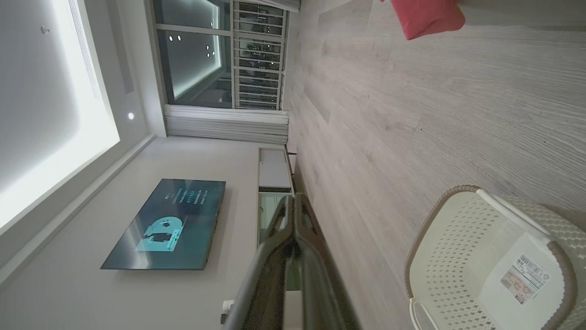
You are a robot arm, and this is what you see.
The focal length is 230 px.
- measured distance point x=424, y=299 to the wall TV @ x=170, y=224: 2.10 meters.
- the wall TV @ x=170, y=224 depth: 2.05 meters.
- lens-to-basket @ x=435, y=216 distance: 0.47 meters.
